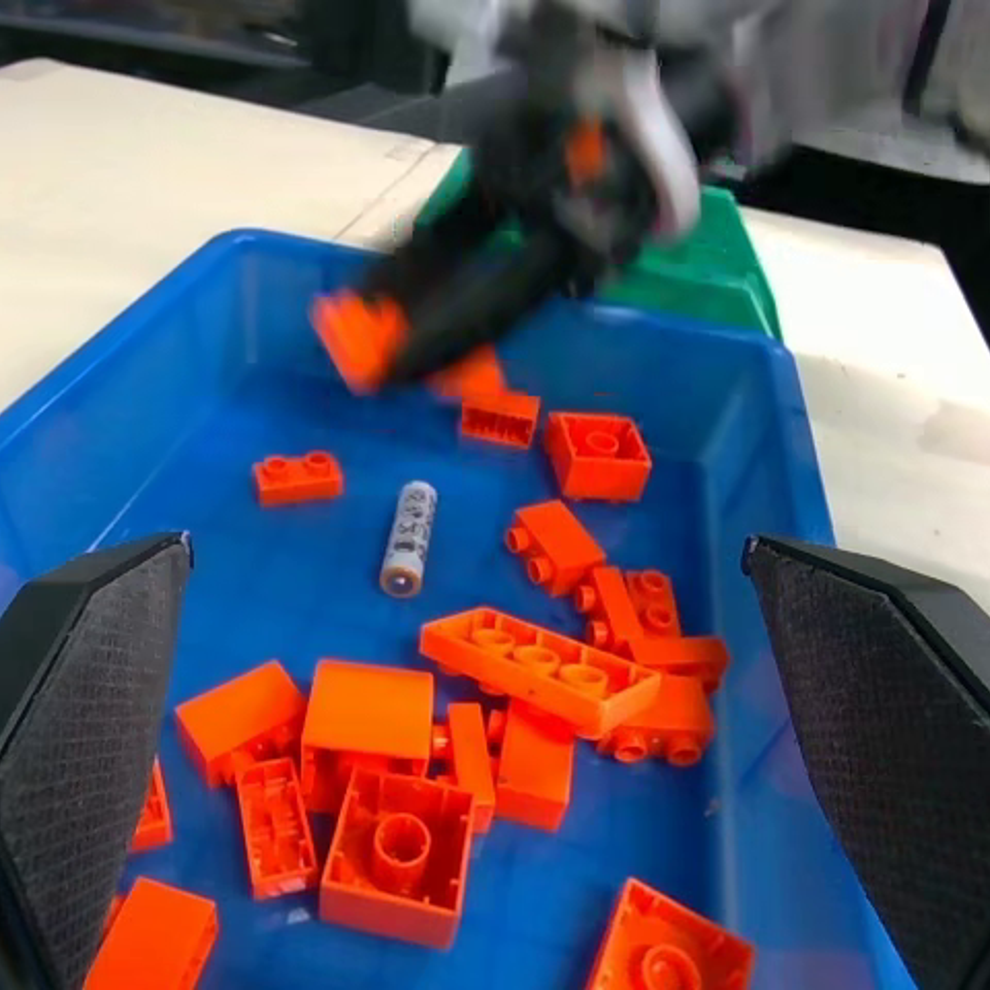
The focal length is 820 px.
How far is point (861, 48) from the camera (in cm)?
22.5
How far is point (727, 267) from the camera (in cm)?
41.8
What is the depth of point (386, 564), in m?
0.260
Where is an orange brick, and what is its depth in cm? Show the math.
Pixel: (246, 720)
Endpoints: (225, 682), (263, 758)
Apparent size = √((263 - 225)² + (758 - 682)²) = 85 px
True size ≈ 2.2 cm
Distance from the camera = focal length · true size / apparent size = 820 · 2.2 / 85 = 21.2 cm
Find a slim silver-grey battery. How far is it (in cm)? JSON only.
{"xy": [417, 504], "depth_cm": 28.3}
